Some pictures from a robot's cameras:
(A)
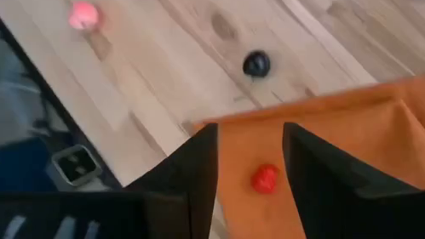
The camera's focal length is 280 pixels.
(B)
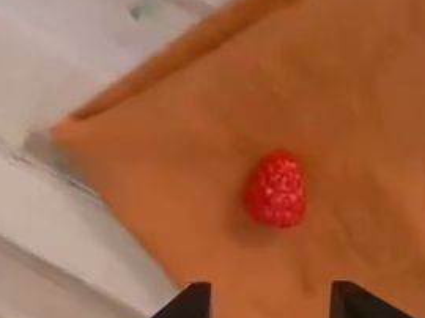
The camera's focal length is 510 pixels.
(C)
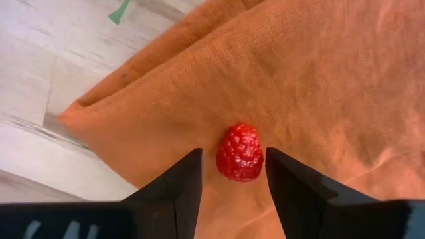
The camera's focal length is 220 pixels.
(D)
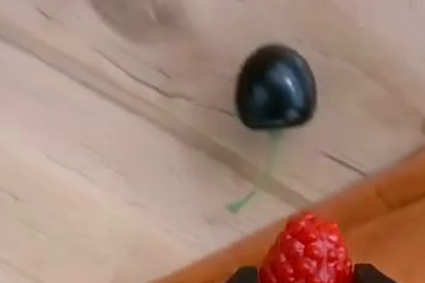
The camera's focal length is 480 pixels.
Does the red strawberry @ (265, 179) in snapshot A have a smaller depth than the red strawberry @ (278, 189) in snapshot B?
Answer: no
